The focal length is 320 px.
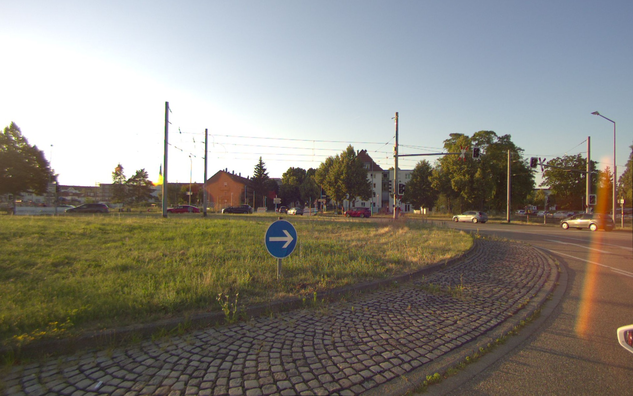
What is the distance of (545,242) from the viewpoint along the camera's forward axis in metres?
13.6

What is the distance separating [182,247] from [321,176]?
62.1 metres

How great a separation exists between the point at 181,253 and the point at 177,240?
6.28 ft

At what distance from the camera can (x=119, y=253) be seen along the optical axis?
660 cm

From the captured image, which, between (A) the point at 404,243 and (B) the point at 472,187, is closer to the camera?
(A) the point at 404,243

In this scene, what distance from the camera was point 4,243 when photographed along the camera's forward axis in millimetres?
7993

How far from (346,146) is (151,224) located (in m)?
48.7

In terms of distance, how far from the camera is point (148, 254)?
266 inches

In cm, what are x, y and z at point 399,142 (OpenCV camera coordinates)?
(722, -498, 2905)

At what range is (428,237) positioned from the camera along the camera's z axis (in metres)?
12.1

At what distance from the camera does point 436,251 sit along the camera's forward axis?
28.6ft

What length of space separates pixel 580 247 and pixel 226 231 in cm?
1299

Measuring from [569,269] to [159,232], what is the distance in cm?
1135

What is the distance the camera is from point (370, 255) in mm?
7280

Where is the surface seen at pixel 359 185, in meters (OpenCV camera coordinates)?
(6.95, -2.36, 55.73)

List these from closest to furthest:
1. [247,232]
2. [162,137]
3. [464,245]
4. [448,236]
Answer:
[464,245]
[247,232]
[448,236]
[162,137]

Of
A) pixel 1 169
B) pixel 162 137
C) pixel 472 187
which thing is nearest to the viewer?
pixel 162 137

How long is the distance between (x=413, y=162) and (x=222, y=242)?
56.6 m

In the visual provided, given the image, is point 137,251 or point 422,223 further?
point 422,223

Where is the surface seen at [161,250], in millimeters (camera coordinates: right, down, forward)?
(-3476, 1066, 7152)

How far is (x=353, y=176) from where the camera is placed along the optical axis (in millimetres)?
56655

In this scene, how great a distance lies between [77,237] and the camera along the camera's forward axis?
9.20 m

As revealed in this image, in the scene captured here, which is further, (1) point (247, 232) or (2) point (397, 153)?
(2) point (397, 153)
